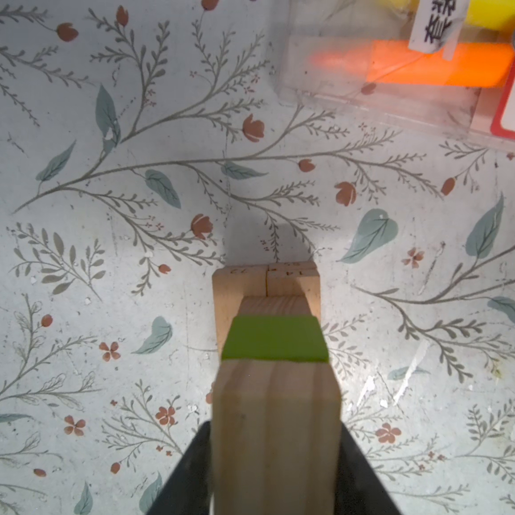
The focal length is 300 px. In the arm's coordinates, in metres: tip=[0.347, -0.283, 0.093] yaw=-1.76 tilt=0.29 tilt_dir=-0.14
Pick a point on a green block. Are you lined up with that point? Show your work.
Green block: pixel (275, 339)
Spot straight below the gripper: (268, 442)
Gap right in the picture ≈ 0.002 m
Gap up in the picture ≈ 0.032 m
Picture right, in the arm's axes = (cos(yaw), sin(yaw)) = (cos(-1.76), sin(-1.76)) = (-0.188, -0.982)
Picture up, in the arm's axes = (-sin(yaw), cos(yaw)) = (0.982, -0.188)
Move = gap right × picture right + gap up × picture up = 0.002 × (-0.188, -0.982) + 0.032 × (0.982, -0.188) = (0.031, -0.008) m
Goal = tip + move = (0.347, -0.283) + (0.031, -0.008) = (0.378, -0.291) m
Length of the move = √(0.031² + (-0.008)²) = 0.032 m
Lined up (within 0.02 m)? 0.032 ≥ 0.02, so no
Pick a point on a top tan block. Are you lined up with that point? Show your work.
Top tan block: pixel (275, 417)
Spot straight below the gripper: (268, 442)
Gap right in the picture ≈ 0.001 m
Gap up in the picture ≈ 0.025 m
Picture right, in the arm's axes = (cos(yaw), sin(yaw)) = (cos(-1.76), sin(-1.76)) = (-0.188, -0.982)
Picture up, in the arm's axes = (-sin(yaw), cos(yaw)) = (0.982, -0.188)
Move = gap right × picture right + gap up × picture up = 0.001 × (-0.188, -0.982) + 0.025 × (0.982, -0.188) = (0.024, -0.006) m
Goal = tip + move = (0.347, -0.283) + (0.024, -0.006) = (0.371, -0.289) m
Length of the move = √(0.024² + (-0.006)²) = 0.025 m
Lined up (within 0.02 m)? 0.025 ≥ 0.02, so no
